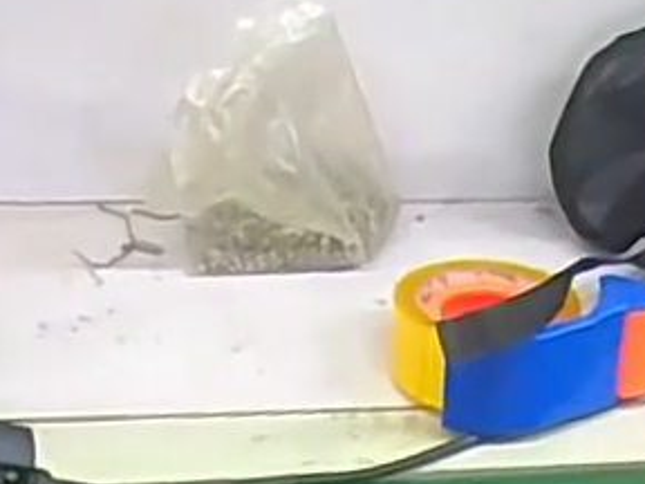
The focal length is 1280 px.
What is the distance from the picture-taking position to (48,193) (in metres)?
0.824

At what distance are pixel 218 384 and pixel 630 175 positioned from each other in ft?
1.155

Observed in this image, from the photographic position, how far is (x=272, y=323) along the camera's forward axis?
0.773 m

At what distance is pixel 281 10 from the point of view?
0.770m

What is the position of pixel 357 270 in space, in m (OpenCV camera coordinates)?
(0.023, 0.018, 0.829)

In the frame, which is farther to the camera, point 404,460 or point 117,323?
point 117,323

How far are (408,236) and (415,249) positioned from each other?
0.021m

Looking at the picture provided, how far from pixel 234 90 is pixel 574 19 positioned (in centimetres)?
85.0

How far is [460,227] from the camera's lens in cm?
89.6

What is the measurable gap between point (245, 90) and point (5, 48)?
164mm

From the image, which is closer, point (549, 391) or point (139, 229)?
point (549, 391)

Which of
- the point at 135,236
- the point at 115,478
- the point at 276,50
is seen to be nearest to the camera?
the point at 115,478

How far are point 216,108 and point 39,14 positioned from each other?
0.141 metres

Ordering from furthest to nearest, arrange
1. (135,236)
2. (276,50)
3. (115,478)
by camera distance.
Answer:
(135,236), (276,50), (115,478)

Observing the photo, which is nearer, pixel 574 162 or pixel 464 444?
pixel 464 444

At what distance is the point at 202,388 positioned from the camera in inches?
28.27

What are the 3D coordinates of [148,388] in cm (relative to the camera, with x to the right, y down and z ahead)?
(-9.7, 8.2, 71.7)

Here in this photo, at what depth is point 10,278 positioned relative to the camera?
2.638ft

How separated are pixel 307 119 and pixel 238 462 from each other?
0.801 feet

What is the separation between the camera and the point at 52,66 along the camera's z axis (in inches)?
32.24

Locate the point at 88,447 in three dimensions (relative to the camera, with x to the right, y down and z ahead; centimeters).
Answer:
(-11.4, 10.0, 62.9)

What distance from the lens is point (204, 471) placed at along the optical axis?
2.133ft

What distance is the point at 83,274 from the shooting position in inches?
32.00
